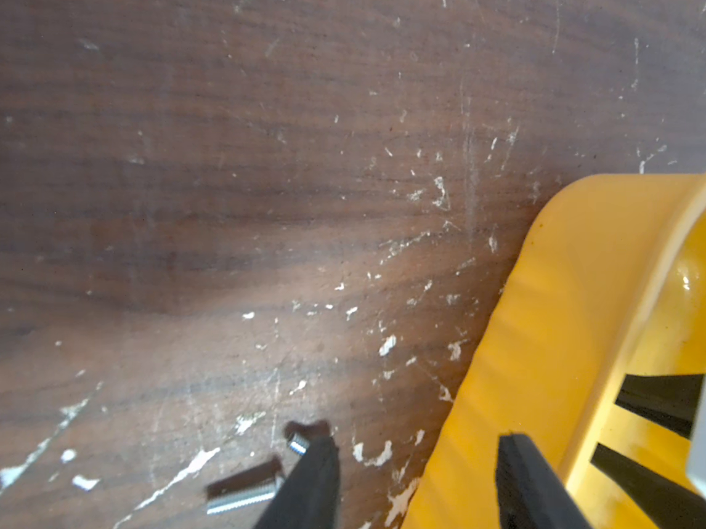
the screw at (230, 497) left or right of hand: Left.
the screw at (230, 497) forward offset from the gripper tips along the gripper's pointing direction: 1.9 cm.
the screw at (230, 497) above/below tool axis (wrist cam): Down: 4.6 cm.
